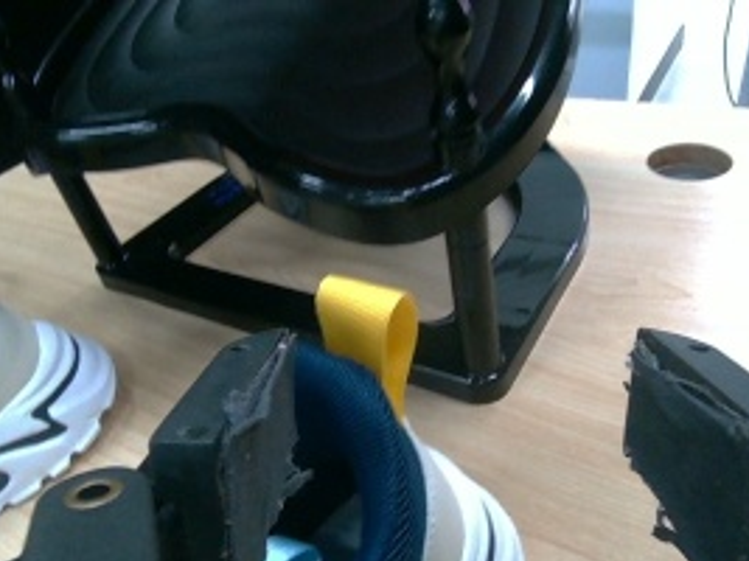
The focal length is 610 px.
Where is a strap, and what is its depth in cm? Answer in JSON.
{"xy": [366, 309], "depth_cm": 13.6}
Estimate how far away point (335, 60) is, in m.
0.246
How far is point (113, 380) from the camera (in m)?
0.284
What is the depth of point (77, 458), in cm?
27.1
